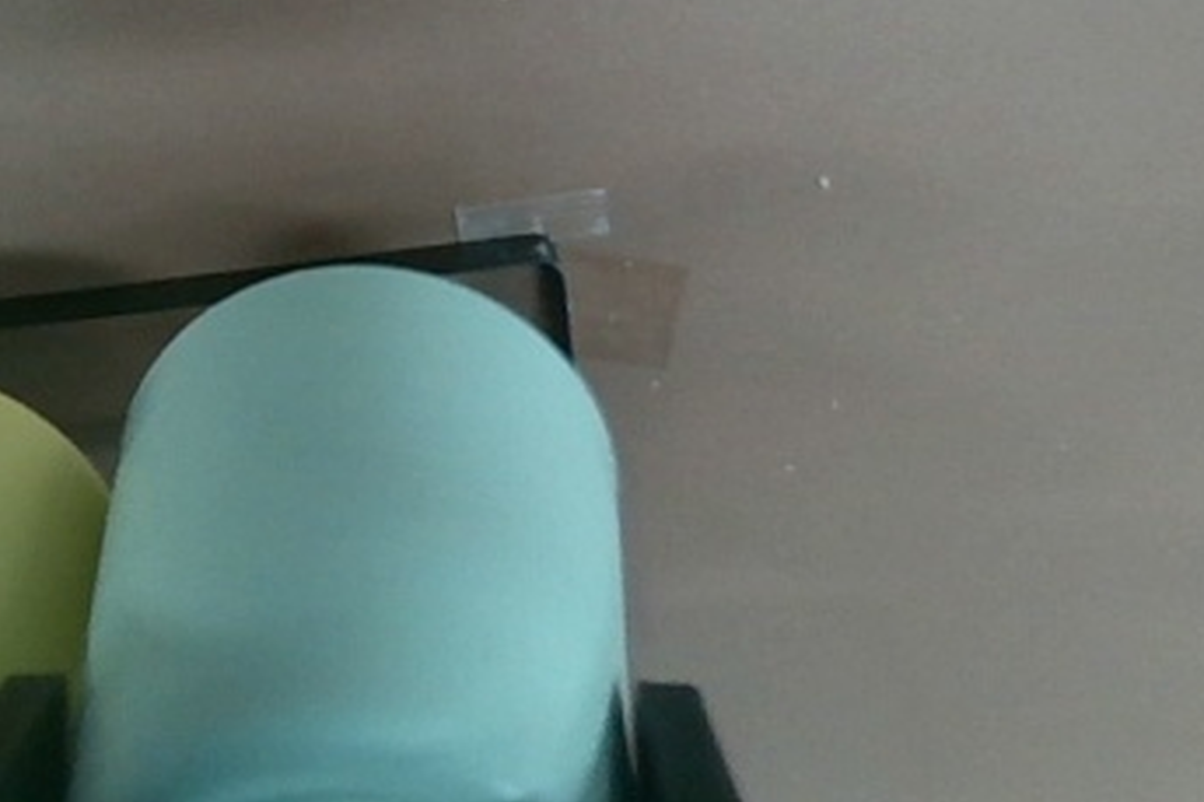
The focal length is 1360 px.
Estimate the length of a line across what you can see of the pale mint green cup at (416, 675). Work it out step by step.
Real span ≈ 5.9 cm
Opposite edges: (89, 675), (624, 675)
Apparent span = 624 - 89 = 535 px
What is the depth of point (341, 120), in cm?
26.6
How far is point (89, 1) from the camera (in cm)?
25.6
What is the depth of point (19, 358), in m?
0.279
